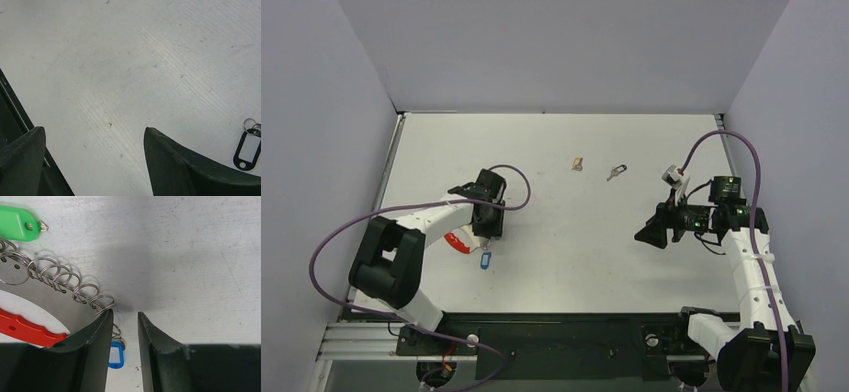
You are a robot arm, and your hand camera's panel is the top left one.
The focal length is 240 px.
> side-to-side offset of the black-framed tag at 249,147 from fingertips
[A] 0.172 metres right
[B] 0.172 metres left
A
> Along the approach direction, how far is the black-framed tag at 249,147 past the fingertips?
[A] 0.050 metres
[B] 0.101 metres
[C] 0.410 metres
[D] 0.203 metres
A
